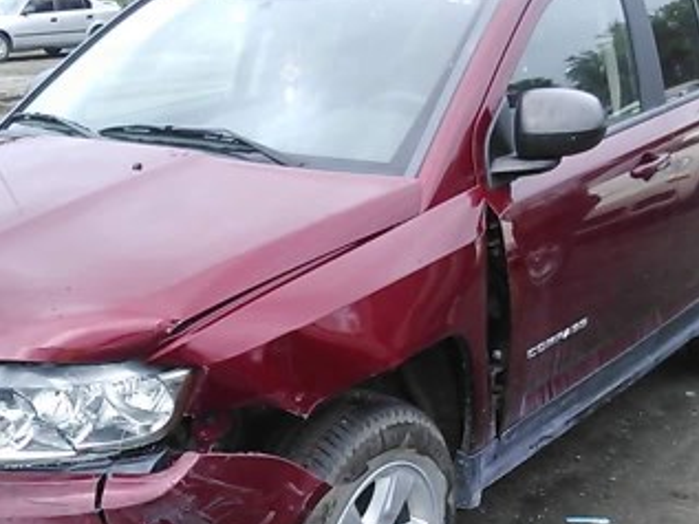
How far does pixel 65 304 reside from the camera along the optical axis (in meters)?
2.47

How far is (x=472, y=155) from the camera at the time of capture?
129 inches

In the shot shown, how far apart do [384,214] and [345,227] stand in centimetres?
14

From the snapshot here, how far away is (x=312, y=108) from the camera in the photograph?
3459 millimetres

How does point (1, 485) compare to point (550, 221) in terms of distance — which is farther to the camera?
point (550, 221)

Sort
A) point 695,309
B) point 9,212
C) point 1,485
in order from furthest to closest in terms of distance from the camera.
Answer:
point 695,309 > point 9,212 > point 1,485

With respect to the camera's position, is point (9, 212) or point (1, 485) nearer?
point (1, 485)

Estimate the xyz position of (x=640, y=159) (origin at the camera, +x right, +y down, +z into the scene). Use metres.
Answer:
(0.94, -0.33, 4.03)

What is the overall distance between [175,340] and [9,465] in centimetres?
43

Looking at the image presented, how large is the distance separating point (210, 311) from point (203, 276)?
0.09 m

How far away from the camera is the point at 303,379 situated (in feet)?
8.69

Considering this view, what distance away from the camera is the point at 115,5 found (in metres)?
29.2

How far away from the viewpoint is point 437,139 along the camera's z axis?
3222 mm

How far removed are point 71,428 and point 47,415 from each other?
0.19ft

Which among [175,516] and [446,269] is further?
[446,269]

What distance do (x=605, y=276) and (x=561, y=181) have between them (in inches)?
17.3

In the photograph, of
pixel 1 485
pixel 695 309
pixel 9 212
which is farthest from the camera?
pixel 695 309

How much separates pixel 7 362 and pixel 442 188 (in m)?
1.26

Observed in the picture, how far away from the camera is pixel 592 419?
4960 mm

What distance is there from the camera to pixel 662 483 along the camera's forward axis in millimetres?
4386

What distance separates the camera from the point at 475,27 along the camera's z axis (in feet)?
11.5

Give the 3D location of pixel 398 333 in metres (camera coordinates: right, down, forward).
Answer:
(0.11, 0.17, 2.90)

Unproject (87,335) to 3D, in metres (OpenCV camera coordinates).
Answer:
(-0.53, 0.15, 2.41)
